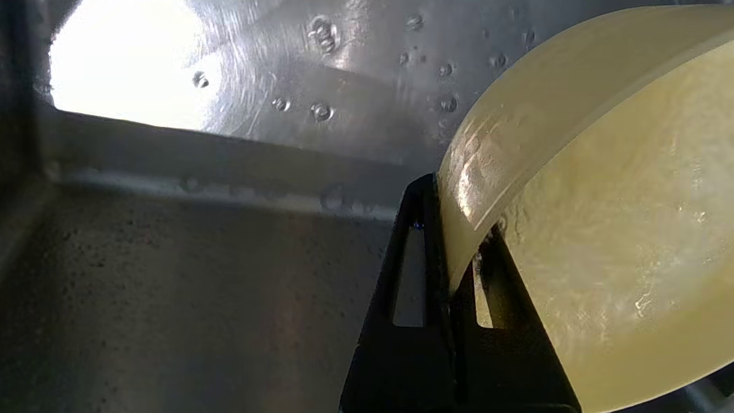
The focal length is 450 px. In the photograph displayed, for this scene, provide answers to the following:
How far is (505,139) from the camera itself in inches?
3.72

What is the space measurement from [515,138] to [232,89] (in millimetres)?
241

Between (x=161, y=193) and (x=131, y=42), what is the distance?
0.102 meters

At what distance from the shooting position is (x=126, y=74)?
0.274 m

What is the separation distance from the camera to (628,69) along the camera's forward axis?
0.078m

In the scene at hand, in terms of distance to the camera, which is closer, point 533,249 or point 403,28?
point 533,249

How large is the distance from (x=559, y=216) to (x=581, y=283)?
26 mm

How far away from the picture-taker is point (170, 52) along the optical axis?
272 mm

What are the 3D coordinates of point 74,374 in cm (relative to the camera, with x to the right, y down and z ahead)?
(-14.0, 8.1, 22.2)

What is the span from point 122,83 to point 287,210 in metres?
0.138

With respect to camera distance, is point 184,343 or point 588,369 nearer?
point 588,369

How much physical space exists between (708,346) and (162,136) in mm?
306

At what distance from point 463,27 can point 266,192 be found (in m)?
0.186

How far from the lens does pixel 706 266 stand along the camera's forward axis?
0.470 feet

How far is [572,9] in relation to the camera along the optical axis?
0.317 meters

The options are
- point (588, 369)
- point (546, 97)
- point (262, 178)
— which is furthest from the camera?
point (262, 178)

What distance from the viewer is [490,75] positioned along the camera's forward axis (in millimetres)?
335

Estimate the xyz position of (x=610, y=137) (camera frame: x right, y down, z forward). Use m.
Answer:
(0.080, -0.023, 0.141)

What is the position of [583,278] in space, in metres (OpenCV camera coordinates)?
(0.078, 0.026, 0.155)

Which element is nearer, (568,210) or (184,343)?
(568,210)

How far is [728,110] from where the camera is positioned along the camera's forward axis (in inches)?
4.96

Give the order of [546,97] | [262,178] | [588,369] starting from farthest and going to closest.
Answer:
1. [262,178]
2. [588,369]
3. [546,97]

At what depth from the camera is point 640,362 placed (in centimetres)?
14.5
